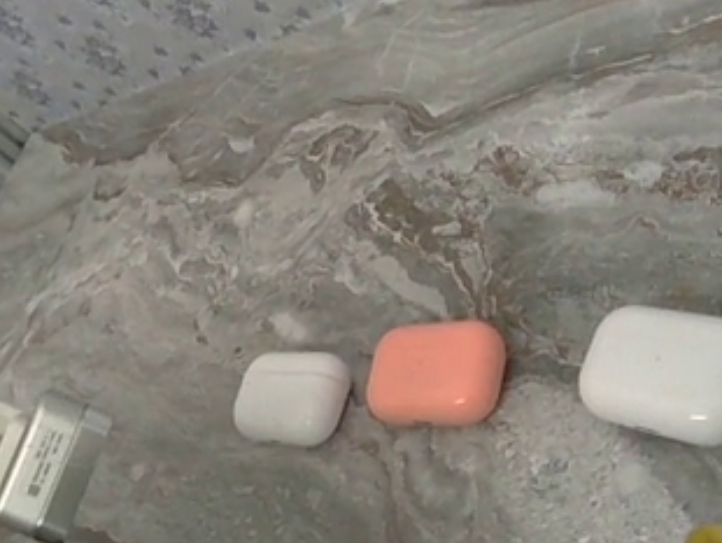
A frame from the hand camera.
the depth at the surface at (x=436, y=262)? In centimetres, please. 44.3 cm
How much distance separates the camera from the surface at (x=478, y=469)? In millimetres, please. 368 mm
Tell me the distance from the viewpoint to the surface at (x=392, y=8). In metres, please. 0.593 m
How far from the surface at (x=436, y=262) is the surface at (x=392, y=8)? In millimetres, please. 224 mm
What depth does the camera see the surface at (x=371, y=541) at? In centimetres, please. 37.7 cm
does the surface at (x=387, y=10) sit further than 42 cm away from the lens Yes
